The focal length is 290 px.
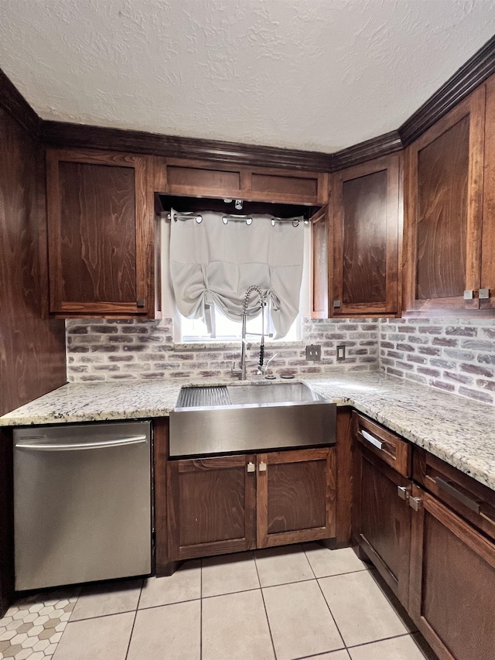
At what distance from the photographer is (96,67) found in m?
1.22

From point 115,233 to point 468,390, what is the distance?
216 centimetres

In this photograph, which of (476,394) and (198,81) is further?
(476,394)

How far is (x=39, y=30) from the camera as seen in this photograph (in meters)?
1.07

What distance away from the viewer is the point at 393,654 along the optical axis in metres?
1.19

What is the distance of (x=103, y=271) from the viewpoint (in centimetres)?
169

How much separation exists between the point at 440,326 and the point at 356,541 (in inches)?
53.1

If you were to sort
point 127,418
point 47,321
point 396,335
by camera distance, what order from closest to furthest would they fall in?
point 127,418, point 47,321, point 396,335

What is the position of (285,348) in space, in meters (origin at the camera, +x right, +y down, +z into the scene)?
(0.28, 0.14, 2.20)

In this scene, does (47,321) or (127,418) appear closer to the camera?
(127,418)

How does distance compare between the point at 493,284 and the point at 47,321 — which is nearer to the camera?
the point at 493,284

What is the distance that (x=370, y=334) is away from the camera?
2.31m

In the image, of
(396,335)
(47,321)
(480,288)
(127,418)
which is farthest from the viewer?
(396,335)

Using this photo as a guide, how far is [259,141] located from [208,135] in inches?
11.8

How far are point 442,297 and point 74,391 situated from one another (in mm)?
2079

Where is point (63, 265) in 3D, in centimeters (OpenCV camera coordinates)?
(-105, -37, 166)

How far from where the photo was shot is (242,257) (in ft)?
6.98

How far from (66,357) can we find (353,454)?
1910 mm

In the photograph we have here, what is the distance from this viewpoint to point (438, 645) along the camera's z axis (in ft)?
3.51

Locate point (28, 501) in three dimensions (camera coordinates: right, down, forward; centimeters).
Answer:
(-102, 80, 136)

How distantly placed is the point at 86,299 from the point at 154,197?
28.2 inches

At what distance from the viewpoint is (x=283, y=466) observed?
160 centimetres

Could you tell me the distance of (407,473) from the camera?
4.02ft
